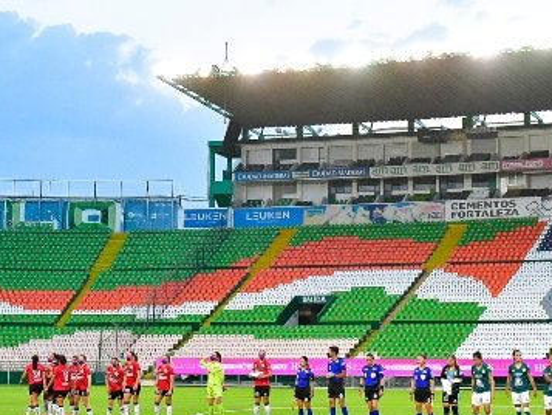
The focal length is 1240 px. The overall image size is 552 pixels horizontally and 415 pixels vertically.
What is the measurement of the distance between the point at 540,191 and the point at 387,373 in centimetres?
2109

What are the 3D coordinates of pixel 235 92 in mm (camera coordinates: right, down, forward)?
(-2559, -7389, 79810)

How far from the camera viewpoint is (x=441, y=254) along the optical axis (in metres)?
76.6

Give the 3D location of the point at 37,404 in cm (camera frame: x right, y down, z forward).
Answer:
(-733, 609, 3861)

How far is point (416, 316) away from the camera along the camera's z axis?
230 feet

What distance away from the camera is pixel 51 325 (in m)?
78.2

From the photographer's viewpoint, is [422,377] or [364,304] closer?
[422,377]

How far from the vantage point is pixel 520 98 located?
3007 inches

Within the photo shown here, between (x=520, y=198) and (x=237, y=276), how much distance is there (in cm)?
1874

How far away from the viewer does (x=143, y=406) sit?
150 ft

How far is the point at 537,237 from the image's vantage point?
75.4m

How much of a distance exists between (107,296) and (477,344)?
86.2 ft

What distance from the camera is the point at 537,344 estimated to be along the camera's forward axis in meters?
64.3

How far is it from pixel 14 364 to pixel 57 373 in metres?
39.4

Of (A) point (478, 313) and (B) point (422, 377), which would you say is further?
(A) point (478, 313)

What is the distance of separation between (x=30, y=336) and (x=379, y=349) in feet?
74.4

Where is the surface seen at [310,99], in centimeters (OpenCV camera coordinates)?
(221, -694, 8003)

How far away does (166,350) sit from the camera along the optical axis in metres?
73.2

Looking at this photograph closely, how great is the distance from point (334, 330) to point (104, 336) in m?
14.7

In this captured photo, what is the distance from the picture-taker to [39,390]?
3656cm
